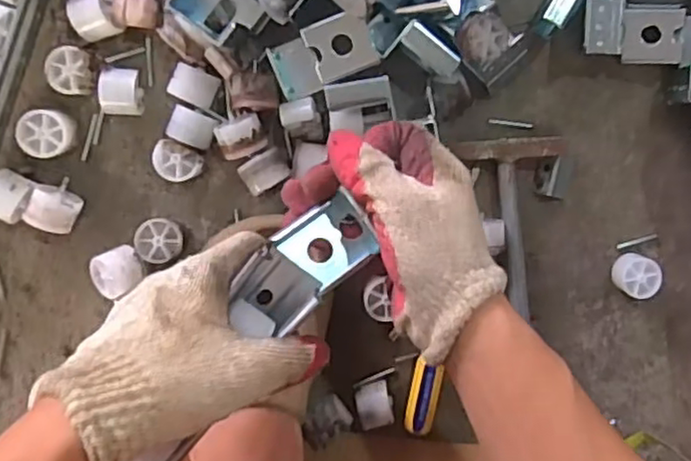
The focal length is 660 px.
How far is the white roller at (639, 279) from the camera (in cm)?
56.6
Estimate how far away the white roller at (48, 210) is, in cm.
49.9
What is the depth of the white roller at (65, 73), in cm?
49.4
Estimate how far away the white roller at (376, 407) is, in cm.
53.7
